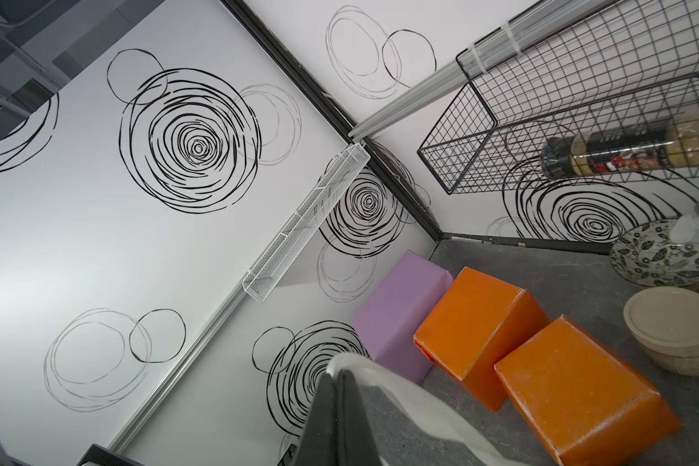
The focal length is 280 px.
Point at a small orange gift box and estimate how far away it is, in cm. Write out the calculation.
Position in the image: (596, 412)
Edges: (535, 433), (628, 366)
Apparent size = sqrt((628 - 535)^2 + (433 - 366)^2) = 115 px
Physical size ≈ 13.5 cm
Depth = focal length * physical size / apparent size = 280 * 13.5 / 115 = 32.9 cm
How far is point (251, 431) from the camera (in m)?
0.757
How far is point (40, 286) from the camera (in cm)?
59.1
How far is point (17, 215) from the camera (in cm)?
57.7
